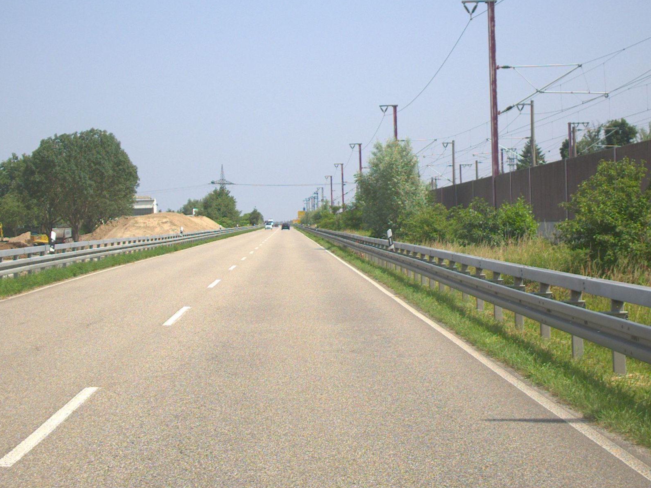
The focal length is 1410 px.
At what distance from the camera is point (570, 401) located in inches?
474

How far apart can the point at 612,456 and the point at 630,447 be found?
0.52 meters

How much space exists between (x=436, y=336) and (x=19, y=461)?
10.7 m

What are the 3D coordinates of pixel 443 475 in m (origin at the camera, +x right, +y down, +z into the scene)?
(0.72, 1.40, 8.59)

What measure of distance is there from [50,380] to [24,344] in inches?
159

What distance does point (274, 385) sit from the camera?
43.1ft

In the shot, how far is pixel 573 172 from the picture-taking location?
168ft

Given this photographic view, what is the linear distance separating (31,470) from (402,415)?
361 centimetres

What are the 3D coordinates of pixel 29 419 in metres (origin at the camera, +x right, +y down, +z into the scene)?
(-2.29, 1.34, 10.85)

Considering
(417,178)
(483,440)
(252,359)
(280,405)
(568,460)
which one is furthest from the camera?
(417,178)

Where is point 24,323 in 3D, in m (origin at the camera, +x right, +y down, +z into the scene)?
(-4.55, 1.20, 21.18)

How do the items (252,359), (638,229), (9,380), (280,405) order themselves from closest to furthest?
1. (280,405)
2. (9,380)
3. (252,359)
4. (638,229)

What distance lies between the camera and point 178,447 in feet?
31.4

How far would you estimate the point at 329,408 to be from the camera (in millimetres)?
11589

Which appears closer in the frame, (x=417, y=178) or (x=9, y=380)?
(x=9, y=380)

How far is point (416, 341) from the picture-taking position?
18.2 metres

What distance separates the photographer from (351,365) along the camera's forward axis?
15.1 m

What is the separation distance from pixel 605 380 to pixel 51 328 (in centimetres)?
949

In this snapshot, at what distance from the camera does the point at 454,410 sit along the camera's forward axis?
11.5 m

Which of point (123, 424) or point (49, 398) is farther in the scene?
point (49, 398)

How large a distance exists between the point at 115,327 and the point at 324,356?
4999mm

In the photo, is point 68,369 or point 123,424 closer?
point 123,424

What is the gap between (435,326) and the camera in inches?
803
